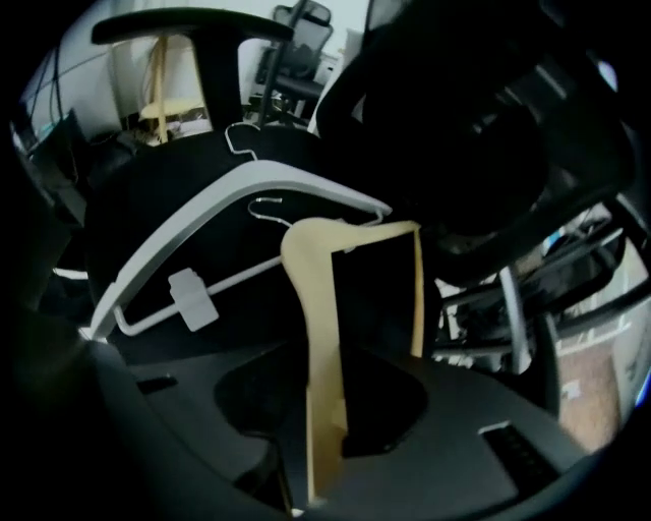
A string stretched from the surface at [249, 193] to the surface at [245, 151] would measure 7.7 centimetres.
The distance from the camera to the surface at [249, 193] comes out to 15.9 centimetres.
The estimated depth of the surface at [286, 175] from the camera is 17.8 centimetres.
